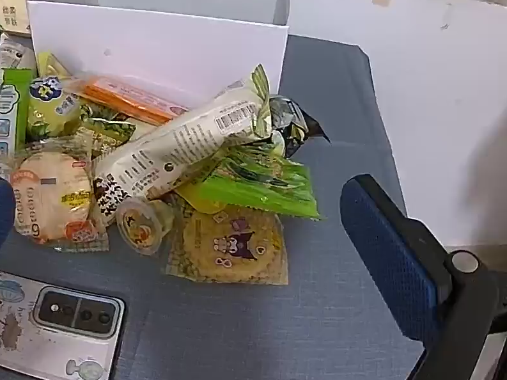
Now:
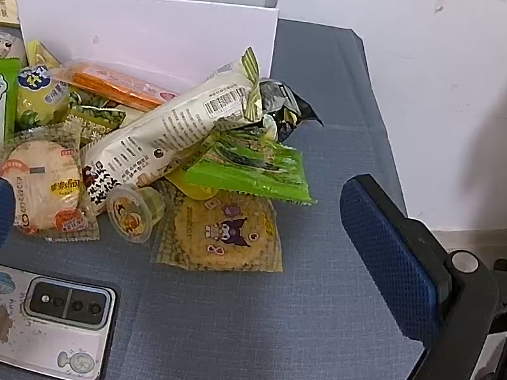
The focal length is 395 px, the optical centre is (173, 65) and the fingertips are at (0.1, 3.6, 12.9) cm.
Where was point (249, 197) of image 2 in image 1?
[258, 212]
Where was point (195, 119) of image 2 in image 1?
[206, 134]
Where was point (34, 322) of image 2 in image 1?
[43, 330]
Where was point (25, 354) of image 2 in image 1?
[33, 362]
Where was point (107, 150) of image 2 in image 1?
[118, 162]
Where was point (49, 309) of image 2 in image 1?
[58, 318]
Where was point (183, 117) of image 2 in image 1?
[194, 132]
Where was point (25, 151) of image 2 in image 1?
[37, 162]
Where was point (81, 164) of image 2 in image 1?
[92, 176]
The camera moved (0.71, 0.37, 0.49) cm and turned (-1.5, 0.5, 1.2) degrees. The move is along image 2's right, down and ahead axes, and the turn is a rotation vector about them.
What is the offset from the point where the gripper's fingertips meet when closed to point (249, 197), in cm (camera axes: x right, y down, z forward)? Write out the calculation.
In image 1: (258, 212)
Lens distortion: too large to triangulate
Estimated depth ≈ 30.1 cm
Right of the camera ≈ 6.1 cm
Down from the camera ≈ 10.6 cm
From the fingertips = (right, down, depth) − fingertips = (6.1, 10.6, 30.1) − (0.1, 3.6, 12.9) = (6.0, 7.0, 17.2) cm
Is that point where the fingertips would close? no
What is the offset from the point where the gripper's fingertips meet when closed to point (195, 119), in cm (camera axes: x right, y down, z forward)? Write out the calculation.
In image 1: (206, 134)
Lens distortion: too large to triangulate
Estimated depth ≈ 29.2 cm
Right of the camera = (x − centre x) × depth / focal length = (195 − 173) × 29.2 / 395 = 1.6 cm
Down from the camera = (y − centre y) × depth / focal length = (119 − 65) × 29.2 / 395 = 4.0 cm
From the fingertips = (right, down, depth) − fingertips = (1.6, 4.0, 29.2) − (0.1, 3.6, 12.9) = (1.5, 0.4, 16.3) cm
Is that point where the fingertips would close? no
